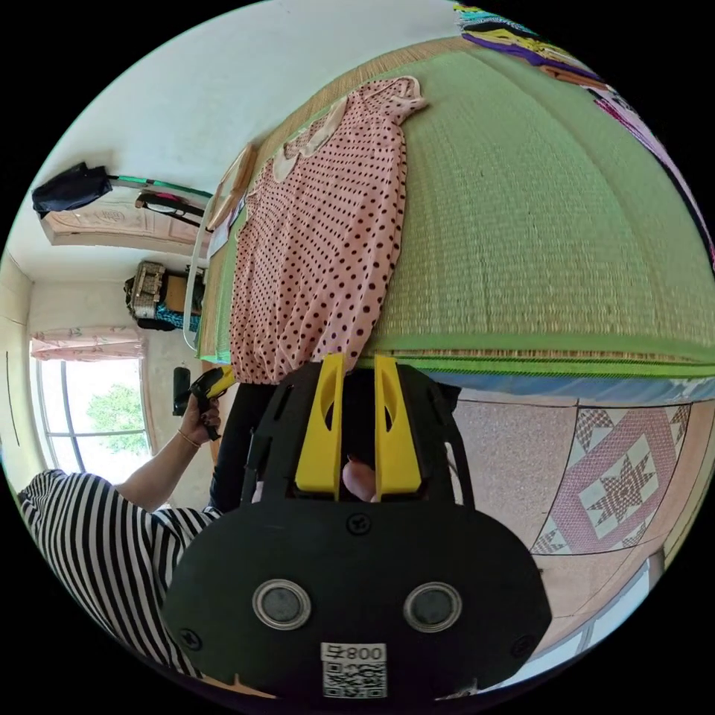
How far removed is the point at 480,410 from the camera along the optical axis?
70.4 centimetres

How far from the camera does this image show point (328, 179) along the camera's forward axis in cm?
31.9

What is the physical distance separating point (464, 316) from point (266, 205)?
63.9 centimetres

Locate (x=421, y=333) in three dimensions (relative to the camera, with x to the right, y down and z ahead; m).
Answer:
(0.064, -0.033, 0.212)

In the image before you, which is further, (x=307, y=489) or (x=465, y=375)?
(x=465, y=375)

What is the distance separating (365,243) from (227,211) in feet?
3.232

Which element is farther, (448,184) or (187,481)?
(187,481)

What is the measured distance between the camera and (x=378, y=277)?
234 millimetres

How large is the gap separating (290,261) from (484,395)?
0.756 meters

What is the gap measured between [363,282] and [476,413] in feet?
2.300

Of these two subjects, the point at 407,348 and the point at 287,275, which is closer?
the point at 407,348

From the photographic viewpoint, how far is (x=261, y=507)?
4.7 cm

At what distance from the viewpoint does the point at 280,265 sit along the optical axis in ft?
1.265

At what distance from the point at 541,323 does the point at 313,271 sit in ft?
1.078

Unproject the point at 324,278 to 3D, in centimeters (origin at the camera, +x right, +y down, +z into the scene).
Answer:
(-5.4, -13.2, 30.0)

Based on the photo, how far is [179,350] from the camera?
2.578 metres

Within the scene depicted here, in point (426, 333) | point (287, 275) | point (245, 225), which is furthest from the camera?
point (245, 225)

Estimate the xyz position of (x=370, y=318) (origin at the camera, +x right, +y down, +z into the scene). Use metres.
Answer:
(0.012, -0.054, 0.240)

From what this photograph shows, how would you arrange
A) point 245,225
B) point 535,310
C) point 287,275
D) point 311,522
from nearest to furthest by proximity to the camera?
point 311,522 < point 535,310 < point 287,275 < point 245,225

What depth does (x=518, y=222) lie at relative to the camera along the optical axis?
14.5 centimetres

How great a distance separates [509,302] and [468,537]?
0.622 ft

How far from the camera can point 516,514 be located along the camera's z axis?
0.559 meters

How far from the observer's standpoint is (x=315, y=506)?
0.158ft
